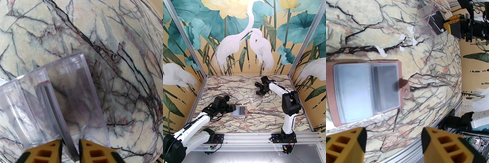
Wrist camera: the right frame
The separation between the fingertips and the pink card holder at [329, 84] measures 0.111 metres.
